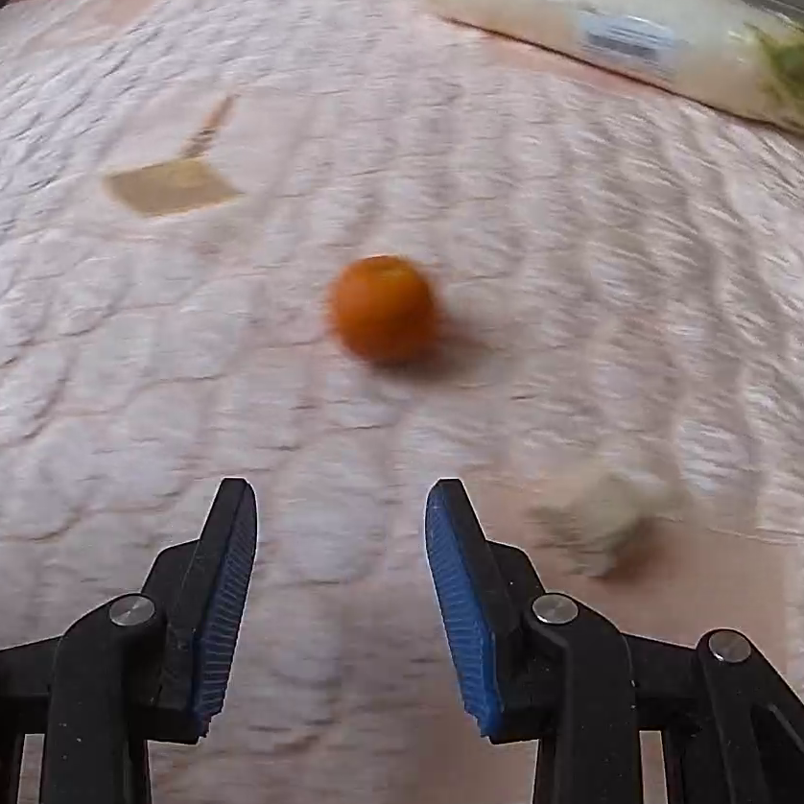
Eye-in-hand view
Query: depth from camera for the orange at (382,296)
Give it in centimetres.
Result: 16.9
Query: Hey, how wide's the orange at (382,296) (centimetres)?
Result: 3.2
